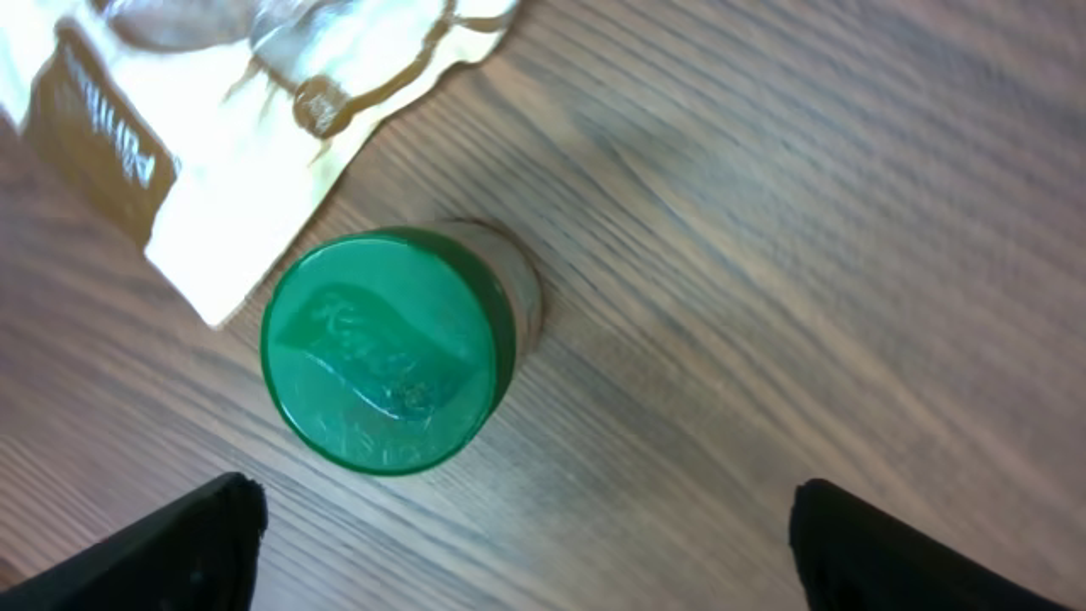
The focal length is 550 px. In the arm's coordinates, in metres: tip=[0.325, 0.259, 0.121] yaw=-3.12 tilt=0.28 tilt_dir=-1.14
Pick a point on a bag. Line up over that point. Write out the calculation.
Bag: pixel (197, 107)
Where the gripper would land: (576, 337)
Error right in the picture ≈ -0.133 m
Error up in the picture ≈ 0.086 m
Picture right, in the arm's axes = (cos(yaw), sin(yaw)) = (cos(-3.12), sin(-3.12)) = (-1.000, -0.022)
Picture up, in the arm's axes = (-sin(yaw), cos(yaw)) = (0.022, -1.000)
Move = error right * picture right + error up * picture up = -0.133 * (-1.000, -0.022) + 0.086 * (0.022, -1.000) = (0.135, -0.083) m
Target = tip + move = (0.325, 0.259) + (0.135, -0.083) = (0.460, 0.176) m
Distance to move = sqrt(0.135^2 + (-0.083)^2) = 0.158 m
Lined up before the move (within 0.02 m)? 0.158 >= 0.02, so no
